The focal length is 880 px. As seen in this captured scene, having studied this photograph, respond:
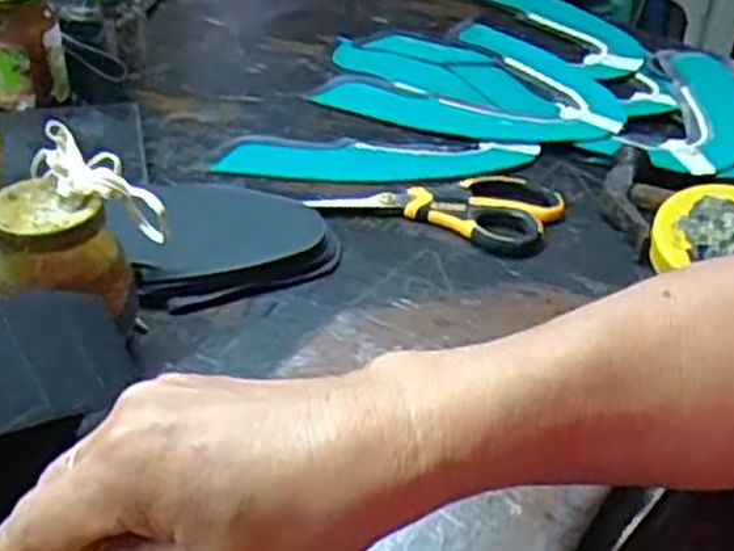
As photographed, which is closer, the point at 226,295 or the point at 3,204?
the point at 3,204

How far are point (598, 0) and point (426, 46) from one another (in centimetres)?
135.8

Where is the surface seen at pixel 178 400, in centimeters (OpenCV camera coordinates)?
(-5.5, 3.7, 25.9)

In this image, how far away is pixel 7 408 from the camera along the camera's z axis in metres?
0.364

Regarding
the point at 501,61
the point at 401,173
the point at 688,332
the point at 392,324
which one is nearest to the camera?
the point at 688,332

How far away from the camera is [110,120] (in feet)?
2.238

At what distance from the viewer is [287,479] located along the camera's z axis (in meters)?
0.242

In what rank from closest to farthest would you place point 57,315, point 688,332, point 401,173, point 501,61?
point 688,332 → point 57,315 → point 401,173 → point 501,61

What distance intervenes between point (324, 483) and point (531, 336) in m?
0.088

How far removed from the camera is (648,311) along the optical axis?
0.955ft

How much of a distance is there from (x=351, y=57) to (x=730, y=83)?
0.346 metres

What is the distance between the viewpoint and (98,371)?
39.6 cm

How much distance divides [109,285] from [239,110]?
31.4 centimetres

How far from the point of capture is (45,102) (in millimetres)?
677

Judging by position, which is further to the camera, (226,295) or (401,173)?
(401,173)

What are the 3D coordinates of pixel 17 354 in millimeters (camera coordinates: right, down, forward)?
(-150, 34, 382)

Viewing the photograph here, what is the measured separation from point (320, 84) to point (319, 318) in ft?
1.047

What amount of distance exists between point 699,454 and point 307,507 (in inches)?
5.38

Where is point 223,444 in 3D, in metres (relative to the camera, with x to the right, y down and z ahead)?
(-0.040, 0.047, 0.246)

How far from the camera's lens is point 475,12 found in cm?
92.2

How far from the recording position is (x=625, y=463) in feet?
0.946

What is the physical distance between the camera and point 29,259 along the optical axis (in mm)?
428

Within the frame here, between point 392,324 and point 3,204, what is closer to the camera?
point 3,204
